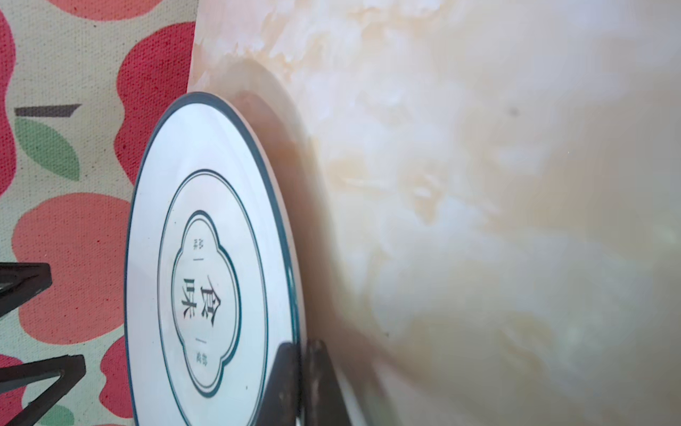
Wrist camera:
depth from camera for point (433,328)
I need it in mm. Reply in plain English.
It's about 80 mm away.
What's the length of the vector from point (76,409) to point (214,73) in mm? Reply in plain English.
approx 481 mm
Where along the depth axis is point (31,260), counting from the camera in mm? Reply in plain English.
I'd say 324 mm.
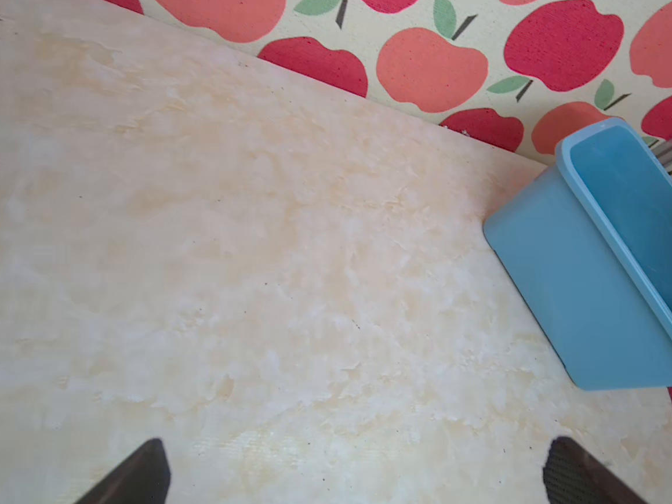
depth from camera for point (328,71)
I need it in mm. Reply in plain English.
It's about 614 mm away.
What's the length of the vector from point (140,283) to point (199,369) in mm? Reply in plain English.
approx 100 mm
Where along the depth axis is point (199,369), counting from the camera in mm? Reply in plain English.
I'd say 396 mm.
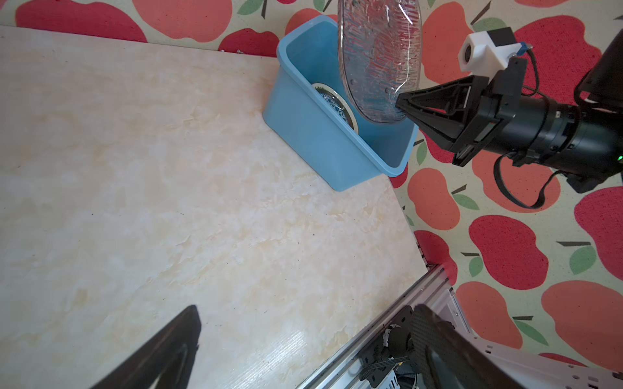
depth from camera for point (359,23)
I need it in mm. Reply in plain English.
It's about 231 mm away.
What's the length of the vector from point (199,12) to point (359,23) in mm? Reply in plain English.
approx 429 mm
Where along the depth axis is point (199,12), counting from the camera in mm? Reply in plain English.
I'd say 476 mm.
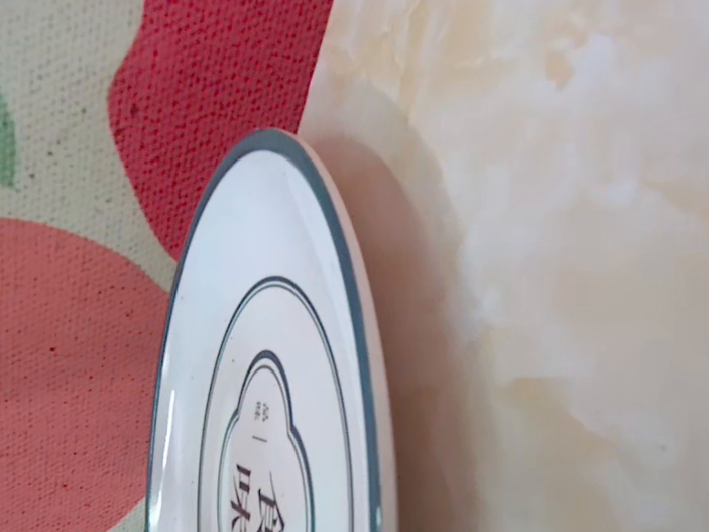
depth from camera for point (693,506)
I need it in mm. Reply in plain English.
It's about 71 mm away.
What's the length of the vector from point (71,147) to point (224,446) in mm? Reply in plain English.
approx 115 mm
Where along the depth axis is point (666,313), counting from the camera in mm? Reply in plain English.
I'd say 78 mm.
